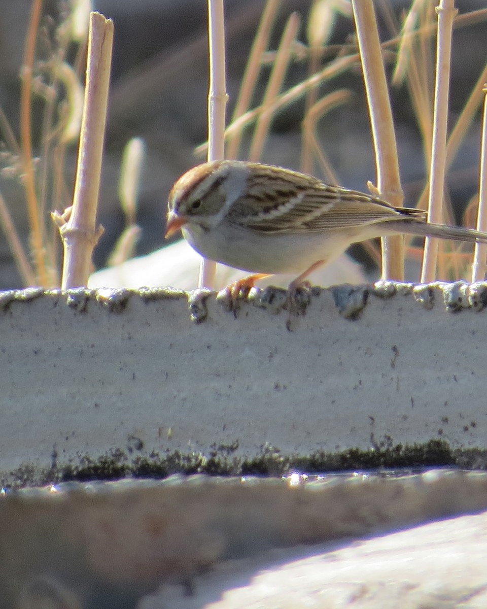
[INFO] distance from camera to the dry plant stem at (88, 159) (centimeters): 56
[INFO] point (399, 486) z distance from camera (centimeters): 47
[INFO] lens-to-point (57, 494) distance (centimeters): 47
